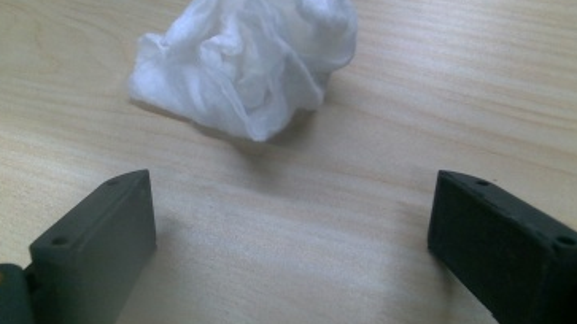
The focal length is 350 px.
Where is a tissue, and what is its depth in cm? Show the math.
Pixel: (237, 67)
Edges: (167, 31), (330, 72)
Span in the image = sqrt((330 - 167)^2 + (72 - 31)^2) = 168 px
Real span: about 5.4 cm
Distance = focal length * real span / span in the image = 350 * 5.4 / 168 = 11.3 cm
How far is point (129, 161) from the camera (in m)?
0.116
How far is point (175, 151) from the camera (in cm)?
11.8
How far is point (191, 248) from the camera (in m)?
0.102
